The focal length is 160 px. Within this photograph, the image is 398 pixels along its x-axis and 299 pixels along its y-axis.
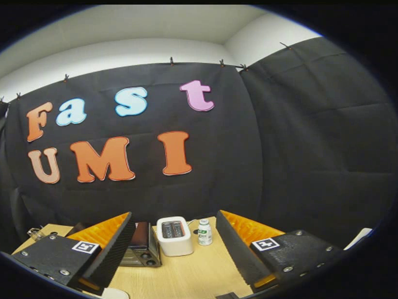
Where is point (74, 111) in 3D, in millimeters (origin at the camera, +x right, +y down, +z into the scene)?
(-706, -272, 691)

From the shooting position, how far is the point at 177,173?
843 mm

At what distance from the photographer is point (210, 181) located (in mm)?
891

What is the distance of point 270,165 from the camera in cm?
95.3

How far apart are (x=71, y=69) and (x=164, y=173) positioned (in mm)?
1331

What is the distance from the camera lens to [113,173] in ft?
2.45

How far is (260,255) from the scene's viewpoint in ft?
0.22

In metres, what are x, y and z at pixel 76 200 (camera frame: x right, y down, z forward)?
(-0.702, 0.338, 0.677)

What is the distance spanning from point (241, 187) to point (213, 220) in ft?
0.99

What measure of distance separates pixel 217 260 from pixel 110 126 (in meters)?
0.88

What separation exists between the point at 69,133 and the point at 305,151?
1.33m

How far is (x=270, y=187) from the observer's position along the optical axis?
94.7 centimetres

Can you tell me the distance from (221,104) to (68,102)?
93.7cm

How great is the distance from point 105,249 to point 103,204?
855 millimetres

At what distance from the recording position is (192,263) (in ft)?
1.42

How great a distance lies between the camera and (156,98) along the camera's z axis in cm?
82.6

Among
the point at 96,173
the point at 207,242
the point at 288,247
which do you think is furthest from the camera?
the point at 96,173

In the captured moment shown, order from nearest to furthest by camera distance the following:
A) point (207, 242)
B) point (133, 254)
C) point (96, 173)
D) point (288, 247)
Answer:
point (288, 247) < point (133, 254) < point (207, 242) < point (96, 173)

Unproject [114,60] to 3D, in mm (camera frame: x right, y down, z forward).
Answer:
(-660, -888, 998)

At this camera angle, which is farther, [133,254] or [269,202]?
[269,202]

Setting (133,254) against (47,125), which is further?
(47,125)

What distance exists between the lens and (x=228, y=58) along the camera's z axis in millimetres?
1295
